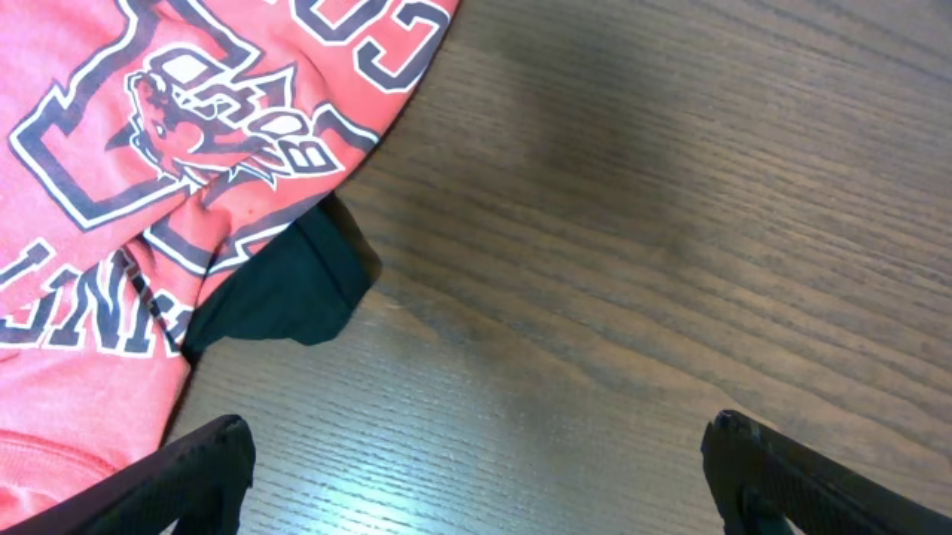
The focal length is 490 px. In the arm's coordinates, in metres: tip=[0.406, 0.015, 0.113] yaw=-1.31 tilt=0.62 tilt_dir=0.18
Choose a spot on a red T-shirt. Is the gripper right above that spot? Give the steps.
Red T-shirt: pixel (197, 112)
Spot straight below the gripper: (460, 388)
Offset right in the image ≈ -0.112 m
Offset up in the image ≈ 0.115 m
Image right, in the arm's axes = (cos(yaw), sin(yaw)) = (cos(-1.31), sin(-1.31)) = (0.258, -0.966)
Image up, in the arm's axes = (-sin(yaw), cos(yaw)) = (0.966, 0.258)
Move = offset right · image right + offset up · image up = -0.112 · (0.258, -0.966) + 0.115 · (0.966, 0.258) = (0.082, 0.138) m
Target = tip + move = (0.406, 0.015) + (0.082, 0.138) = (0.488, 0.153) m
Length of the move = √(0.082² + 0.138²) = 0.161 m
Lined up (within 0.02 m)? 0.161 ≥ 0.02, so no
